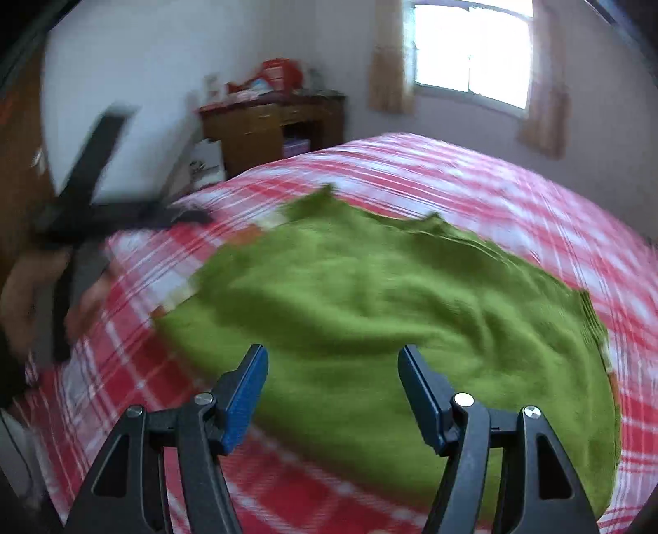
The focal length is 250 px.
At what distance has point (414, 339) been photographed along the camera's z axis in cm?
17.4

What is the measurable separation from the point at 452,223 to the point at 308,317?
27.5cm

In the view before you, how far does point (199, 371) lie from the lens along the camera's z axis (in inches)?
6.29

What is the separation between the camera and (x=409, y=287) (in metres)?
0.228

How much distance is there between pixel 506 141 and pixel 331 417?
215.3cm

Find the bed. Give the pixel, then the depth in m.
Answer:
(514, 192), 0.515 m

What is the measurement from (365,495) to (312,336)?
4.64 inches

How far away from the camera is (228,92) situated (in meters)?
1.497

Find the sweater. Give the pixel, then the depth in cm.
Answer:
(370,304), 21.2 cm

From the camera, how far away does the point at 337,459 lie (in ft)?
0.376

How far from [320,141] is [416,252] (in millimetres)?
2041

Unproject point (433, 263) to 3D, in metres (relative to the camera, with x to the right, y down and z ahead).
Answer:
(0.115, -0.005, 0.262)

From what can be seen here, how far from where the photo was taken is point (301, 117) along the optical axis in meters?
1.701

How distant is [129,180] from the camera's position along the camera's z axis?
4.145 feet

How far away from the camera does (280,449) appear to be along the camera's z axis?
0.395 ft

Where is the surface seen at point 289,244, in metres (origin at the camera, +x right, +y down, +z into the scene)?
(-0.044, -0.025, 0.279)

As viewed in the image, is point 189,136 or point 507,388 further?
point 189,136

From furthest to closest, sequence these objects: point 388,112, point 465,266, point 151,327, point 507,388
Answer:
1. point 388,112
2. point 465,266
3. point 151,327
4. point 507,388

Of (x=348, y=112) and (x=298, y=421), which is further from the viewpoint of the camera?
(x=348, y=112)
